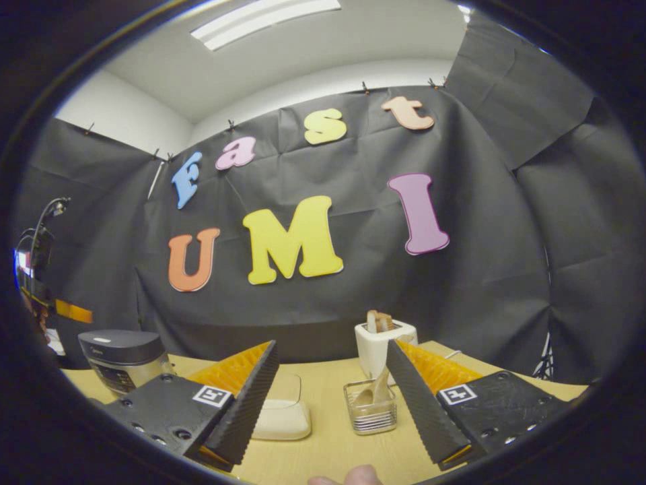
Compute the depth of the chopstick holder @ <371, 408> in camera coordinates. 25.0 centimeters from the camera.
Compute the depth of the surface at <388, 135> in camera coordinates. 79.3 centimeters from the camera.
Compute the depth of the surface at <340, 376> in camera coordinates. 50.7 centimeters from the camera.
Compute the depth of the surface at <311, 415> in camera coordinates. 31.3 centimeters from the camera.
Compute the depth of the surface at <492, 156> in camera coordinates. 60.5 centimeters from the camera.
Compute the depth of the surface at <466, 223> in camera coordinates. 62.0 centimeters from the camera.
